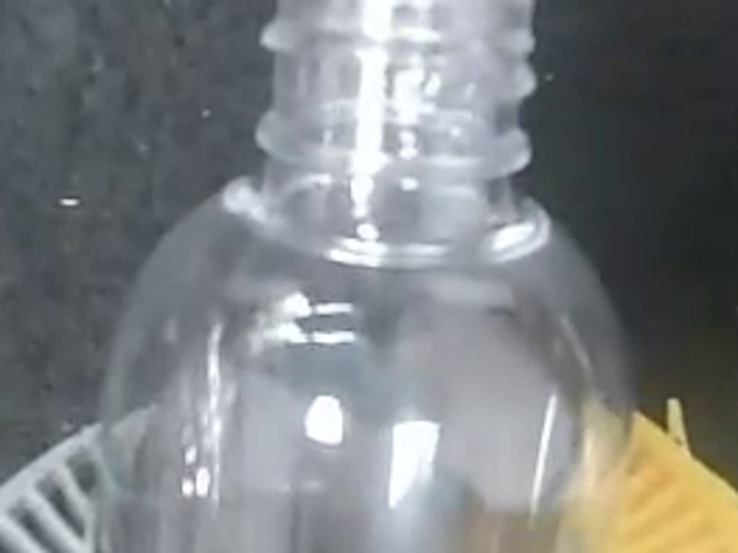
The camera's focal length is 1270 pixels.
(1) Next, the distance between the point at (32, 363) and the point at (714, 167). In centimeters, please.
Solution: 8 cm
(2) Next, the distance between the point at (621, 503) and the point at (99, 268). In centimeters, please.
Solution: 6 cm
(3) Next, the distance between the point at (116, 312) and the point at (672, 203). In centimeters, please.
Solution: 6 cm
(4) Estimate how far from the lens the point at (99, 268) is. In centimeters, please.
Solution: 13 cm
